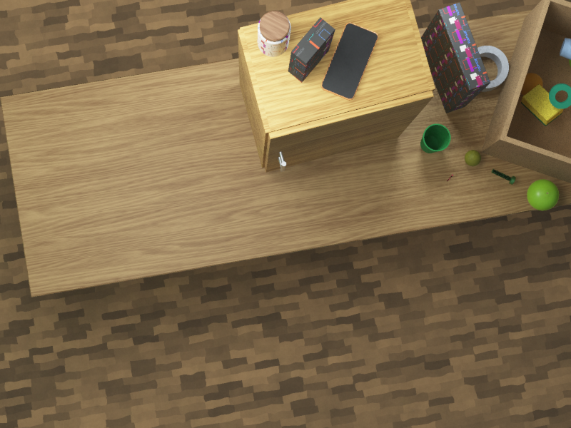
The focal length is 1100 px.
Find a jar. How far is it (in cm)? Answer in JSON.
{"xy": [273, 33], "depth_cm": 217.3}
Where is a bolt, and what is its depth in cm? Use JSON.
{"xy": [504, 176], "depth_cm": 285.8}
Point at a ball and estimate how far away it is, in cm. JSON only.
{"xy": [472, 158], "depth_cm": 283.4}
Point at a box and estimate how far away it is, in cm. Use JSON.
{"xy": [310, 50], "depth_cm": 212.9}
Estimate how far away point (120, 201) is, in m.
2.83
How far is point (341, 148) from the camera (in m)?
2.76
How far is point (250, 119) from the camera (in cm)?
280.4
